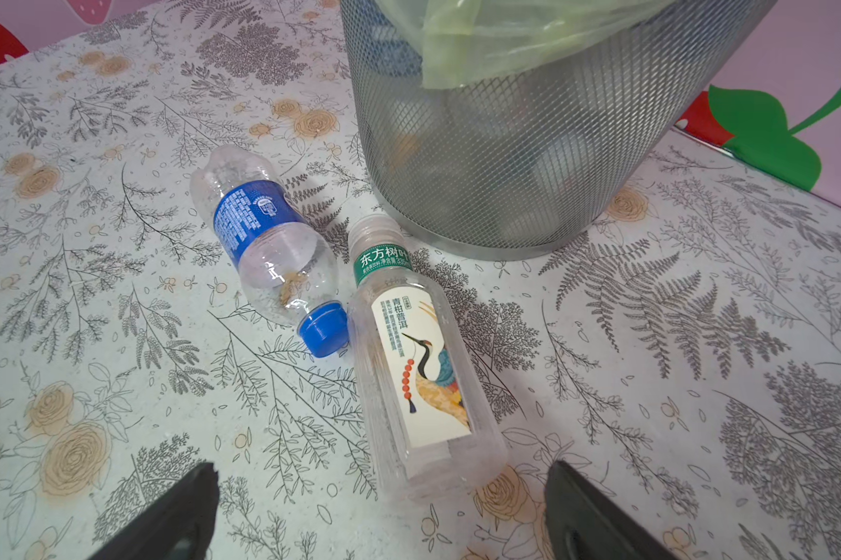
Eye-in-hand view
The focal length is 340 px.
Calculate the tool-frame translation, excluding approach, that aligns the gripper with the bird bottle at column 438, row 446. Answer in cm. 2.5 cm right and 2.6 cm down
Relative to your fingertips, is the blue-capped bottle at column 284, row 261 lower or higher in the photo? higher
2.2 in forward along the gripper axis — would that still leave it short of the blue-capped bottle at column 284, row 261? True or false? true
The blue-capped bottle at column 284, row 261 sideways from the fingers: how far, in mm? 56 mm left
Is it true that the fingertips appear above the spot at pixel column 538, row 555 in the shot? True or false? true
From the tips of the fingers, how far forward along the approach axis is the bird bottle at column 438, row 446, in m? 0.034 m
